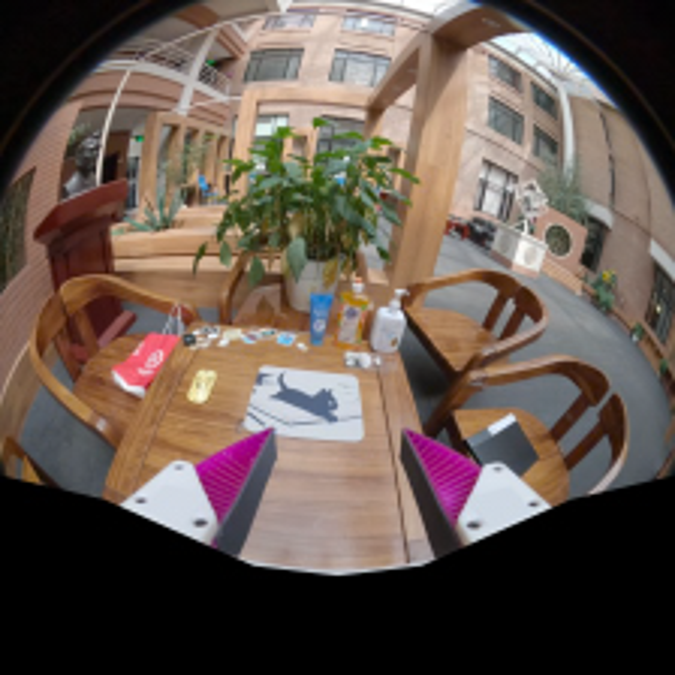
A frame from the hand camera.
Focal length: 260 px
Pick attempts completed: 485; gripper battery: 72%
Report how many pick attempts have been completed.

485 pick attempts

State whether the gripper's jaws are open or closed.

Open, holding nothing

Does the red packet near (x=146, y=363) lie farther from the camera than the white mouse mat near (x=314, y=408)?

Yes.

What is the range offset of the wooden table near (x=317, y=483) behind point (x=366, y=555), in centimetres? Number only.

11.6

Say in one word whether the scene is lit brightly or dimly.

Brightly

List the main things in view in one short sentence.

A wooden table with bottles, a blue tube, a mat with a cat picture and a yellow object stands among wooden chairs, a red bag and a leafy potted plant.

